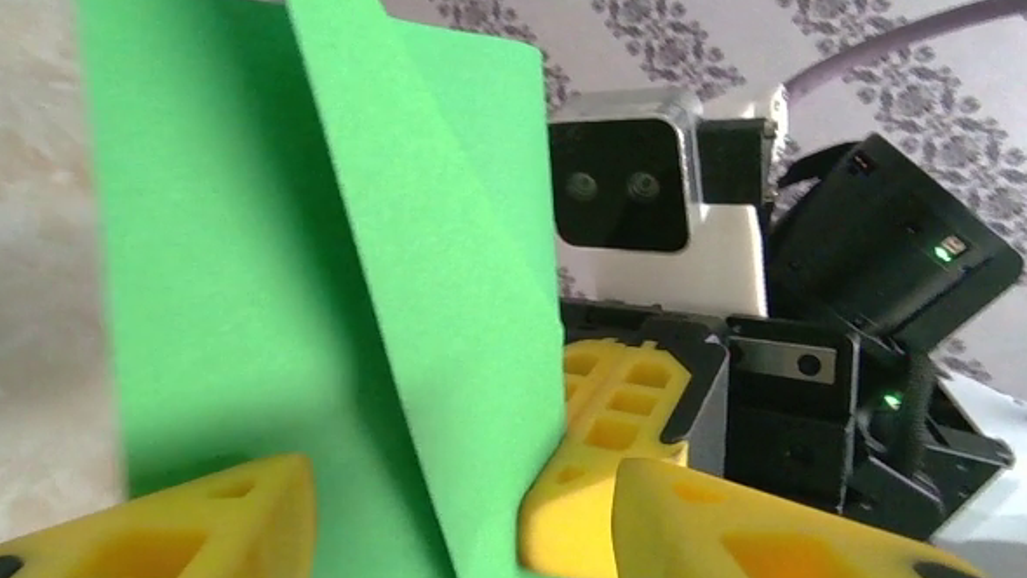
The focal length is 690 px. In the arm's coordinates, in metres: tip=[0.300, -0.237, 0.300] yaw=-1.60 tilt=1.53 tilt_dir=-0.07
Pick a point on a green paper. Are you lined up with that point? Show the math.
Green paper: pixel (467, 321)
Where the gripper would land, going straight down: (348, 567)
Error right in the image ~ -0.005 m (as if seen from straight overhead; perspective puts the point's pixel right of the landing spot)
Error up in the image ~ 0.028 m
Image right, in the arm's axes = (cos(yaw), sin(yaw)) = (cos(-1.60), sin(-1.60)) = (-0.029, -1.000)
Image up, in the arm's axes = (-sin(yaw), cos(yaw)) = (1.000, -0.029)
Move = error right * image right + error up * image up = -0.005 * (-0.029, -1.000) + 0.028 * (1.000, -0.029) = (0.028, 0.004) m
Goal = tip + move = (0.300, -0.237) + (0.028, 0.004) = (0.328, -0.233) m
Distance to move = sqrt(0.028**2 + 0.004**2) = 0.028 m
Lined up (within 0.02 m)? 0.028 >= 0.02, so no
